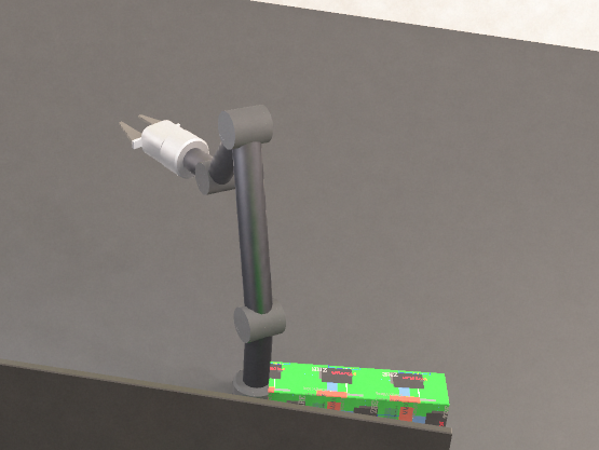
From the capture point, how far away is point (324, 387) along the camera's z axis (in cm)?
116.5

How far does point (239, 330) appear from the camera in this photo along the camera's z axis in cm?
152.7

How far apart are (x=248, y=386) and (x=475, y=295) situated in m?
0.522

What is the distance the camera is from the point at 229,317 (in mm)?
1776

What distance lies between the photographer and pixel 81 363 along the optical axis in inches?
64.64

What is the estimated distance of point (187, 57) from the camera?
279.3cm

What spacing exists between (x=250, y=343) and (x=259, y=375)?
0.057 metres

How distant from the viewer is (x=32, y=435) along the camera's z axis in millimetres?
948

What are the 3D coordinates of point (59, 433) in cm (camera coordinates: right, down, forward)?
(-21.8, 19.0, 94.1)

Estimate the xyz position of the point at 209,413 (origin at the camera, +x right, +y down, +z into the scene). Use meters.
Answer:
(-0.078, 0.164, 0.903)

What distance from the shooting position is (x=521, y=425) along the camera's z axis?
1588mm

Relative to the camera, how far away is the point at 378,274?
1.926 metres

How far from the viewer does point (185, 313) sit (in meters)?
1.778

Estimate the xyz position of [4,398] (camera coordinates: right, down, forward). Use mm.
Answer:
(-266, 157, 930)
